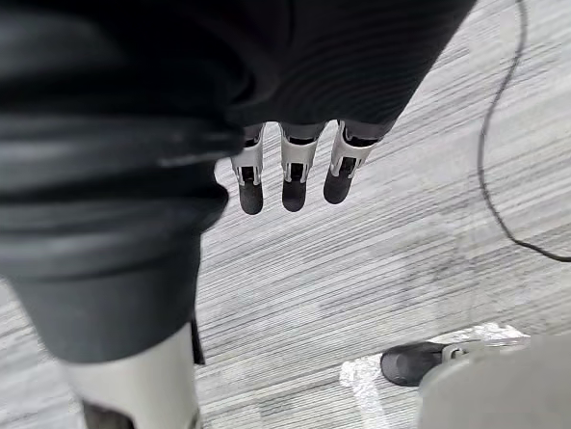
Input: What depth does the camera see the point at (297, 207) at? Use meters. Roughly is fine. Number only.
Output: 0.20
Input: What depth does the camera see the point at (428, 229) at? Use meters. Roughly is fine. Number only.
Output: 0.54
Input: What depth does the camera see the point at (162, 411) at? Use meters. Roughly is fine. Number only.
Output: 0.06
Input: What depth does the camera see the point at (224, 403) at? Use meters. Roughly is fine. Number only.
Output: 0.57
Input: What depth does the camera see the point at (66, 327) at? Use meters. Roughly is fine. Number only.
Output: 0.05
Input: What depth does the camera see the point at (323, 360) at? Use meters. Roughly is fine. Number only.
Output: 0.54
